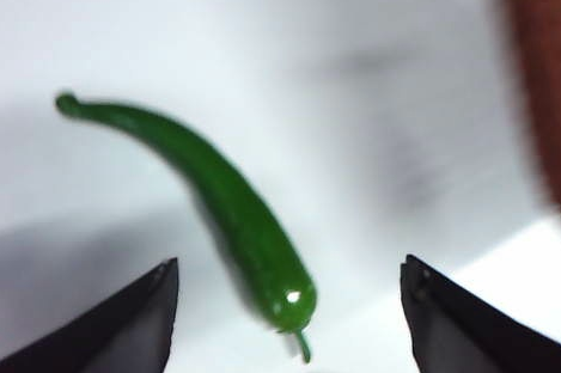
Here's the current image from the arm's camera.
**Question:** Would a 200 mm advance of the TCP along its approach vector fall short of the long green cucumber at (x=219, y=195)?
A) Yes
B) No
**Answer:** B)

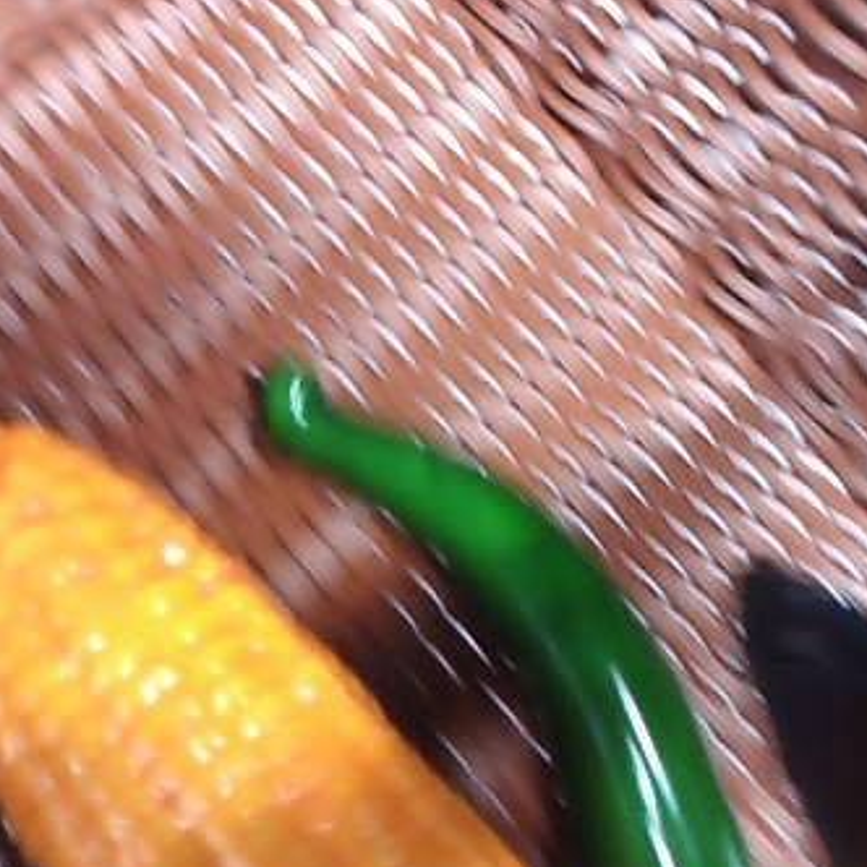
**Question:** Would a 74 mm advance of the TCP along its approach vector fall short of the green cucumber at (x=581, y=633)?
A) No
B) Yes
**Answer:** A)

